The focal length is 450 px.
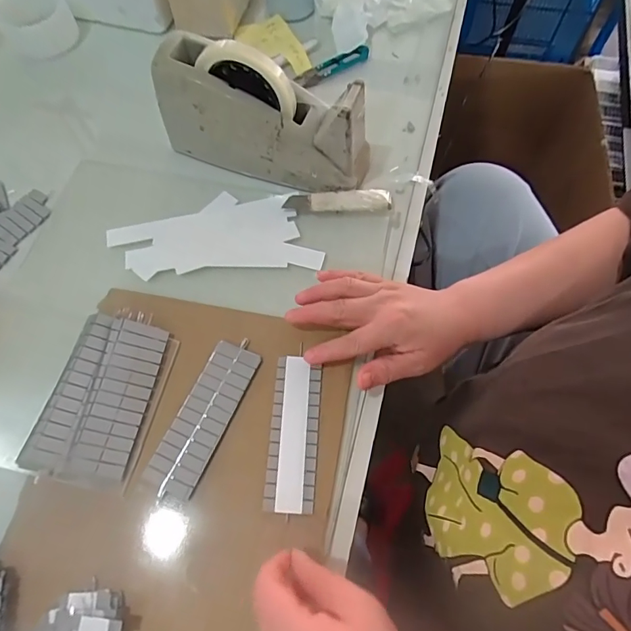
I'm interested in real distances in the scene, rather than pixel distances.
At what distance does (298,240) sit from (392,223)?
0.326 ft

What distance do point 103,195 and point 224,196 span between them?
5.26 inches

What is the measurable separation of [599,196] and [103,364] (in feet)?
4.388

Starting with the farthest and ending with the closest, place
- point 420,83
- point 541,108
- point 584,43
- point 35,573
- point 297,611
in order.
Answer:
1. point 584,43
2. point 541,108
3. point 420,83
4. point 35,573
5. point 297,611

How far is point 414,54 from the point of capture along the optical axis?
57.1 centimetres

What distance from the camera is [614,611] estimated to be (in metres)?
0.202

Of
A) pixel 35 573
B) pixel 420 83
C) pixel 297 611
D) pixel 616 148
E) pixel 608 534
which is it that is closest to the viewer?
pixel 608 534

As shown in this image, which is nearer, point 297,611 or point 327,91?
point 297,611

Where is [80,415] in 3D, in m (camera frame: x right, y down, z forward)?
(-0.186, 0.079, 0.358)

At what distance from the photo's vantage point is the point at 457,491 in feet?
1.071

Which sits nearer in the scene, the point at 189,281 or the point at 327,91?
the point at 189,281

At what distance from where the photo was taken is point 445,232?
56.5 centimetres

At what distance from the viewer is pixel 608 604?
0.206 m

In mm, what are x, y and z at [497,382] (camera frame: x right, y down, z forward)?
(131, 48, 325)

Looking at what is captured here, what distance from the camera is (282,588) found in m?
0.281

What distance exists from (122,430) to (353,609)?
219 mm

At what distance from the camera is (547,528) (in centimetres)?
24.4

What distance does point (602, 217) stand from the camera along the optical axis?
40.2cm

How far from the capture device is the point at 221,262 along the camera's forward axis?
1.449 ft

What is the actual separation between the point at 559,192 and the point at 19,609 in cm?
140.6

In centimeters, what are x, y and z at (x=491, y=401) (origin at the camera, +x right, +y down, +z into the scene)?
(12.4, 6.0, 31.9)

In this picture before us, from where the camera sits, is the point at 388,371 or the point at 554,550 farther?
the point at 388,371

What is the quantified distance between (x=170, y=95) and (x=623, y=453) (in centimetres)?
46.3
